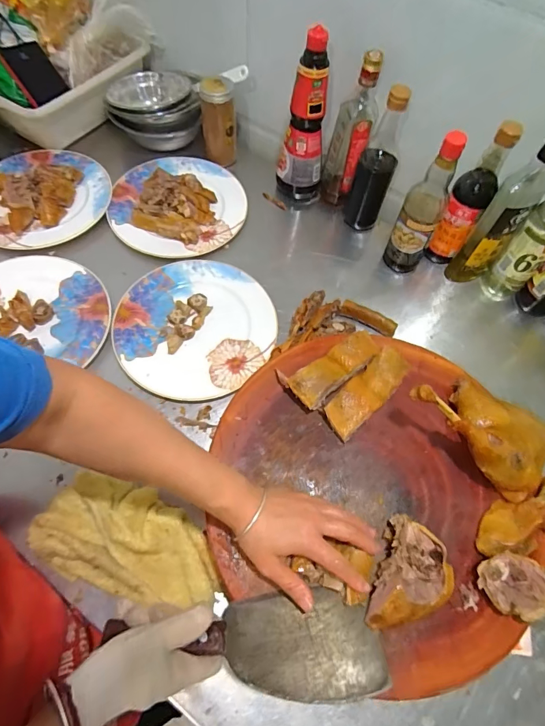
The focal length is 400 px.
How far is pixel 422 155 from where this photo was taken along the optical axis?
0.661 m

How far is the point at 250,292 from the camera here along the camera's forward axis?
0.677 metres

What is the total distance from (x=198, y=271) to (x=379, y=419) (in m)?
0.395

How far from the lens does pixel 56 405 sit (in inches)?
12.37

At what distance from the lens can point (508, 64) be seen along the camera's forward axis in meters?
0.507

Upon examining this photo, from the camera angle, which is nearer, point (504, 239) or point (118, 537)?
point (118, 537)

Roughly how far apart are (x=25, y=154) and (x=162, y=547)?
785 mm

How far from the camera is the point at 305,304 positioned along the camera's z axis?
0.660m

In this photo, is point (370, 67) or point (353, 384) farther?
point (370, 67)

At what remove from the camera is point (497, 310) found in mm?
739

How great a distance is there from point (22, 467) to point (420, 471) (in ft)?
1.748

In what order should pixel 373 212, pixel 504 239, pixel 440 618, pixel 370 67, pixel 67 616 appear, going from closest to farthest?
1. pixel 440 618
2. pixel 67 616
3. pixel 370 67
4. pixel 504 239
5. pixel 373 212

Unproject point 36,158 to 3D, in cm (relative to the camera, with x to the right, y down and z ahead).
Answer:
(-46.2, -39.9, 77.4)

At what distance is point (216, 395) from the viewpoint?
590 millimetres

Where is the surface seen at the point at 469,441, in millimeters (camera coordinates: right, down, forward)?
(221, 88, 443)

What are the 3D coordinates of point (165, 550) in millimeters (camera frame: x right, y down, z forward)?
(-132, 233, 492)

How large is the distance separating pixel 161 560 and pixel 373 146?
27.75 inches

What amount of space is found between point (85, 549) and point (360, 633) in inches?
12.38

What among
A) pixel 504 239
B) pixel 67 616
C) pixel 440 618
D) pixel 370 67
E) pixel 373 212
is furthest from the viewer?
pixel 373 212

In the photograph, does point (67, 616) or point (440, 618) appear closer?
point (440, 618)

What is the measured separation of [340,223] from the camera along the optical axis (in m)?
0.781

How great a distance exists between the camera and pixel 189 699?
0.435m

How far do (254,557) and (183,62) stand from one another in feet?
3.926
